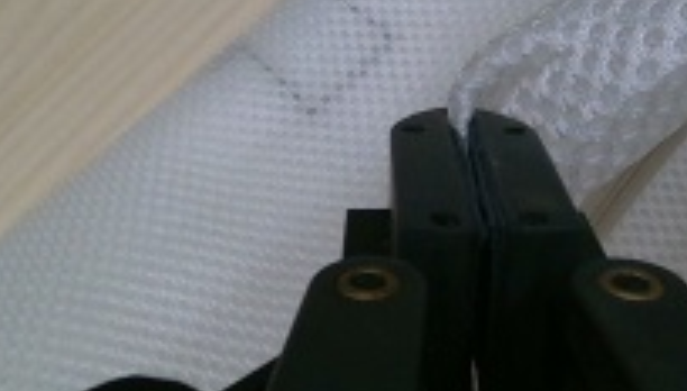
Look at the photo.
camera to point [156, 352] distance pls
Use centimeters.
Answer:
The camera is 20cm from point [156, 352].
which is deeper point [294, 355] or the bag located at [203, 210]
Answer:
The bag located at [203, 210] is the more distant one.
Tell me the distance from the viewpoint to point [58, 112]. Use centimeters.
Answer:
23cm from the camera.
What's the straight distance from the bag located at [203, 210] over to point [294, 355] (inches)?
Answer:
6in or so.
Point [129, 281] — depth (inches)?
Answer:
Roughly 8in from the viewpoint.
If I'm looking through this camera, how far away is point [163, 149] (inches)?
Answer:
Roughly 9in from the viewpoint.
